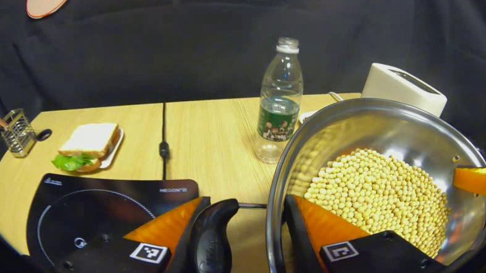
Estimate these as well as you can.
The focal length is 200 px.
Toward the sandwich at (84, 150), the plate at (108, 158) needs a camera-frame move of 34mm left, 20mm up and 34mm back.
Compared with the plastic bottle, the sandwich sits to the left in the photo.
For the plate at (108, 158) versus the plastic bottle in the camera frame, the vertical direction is down.
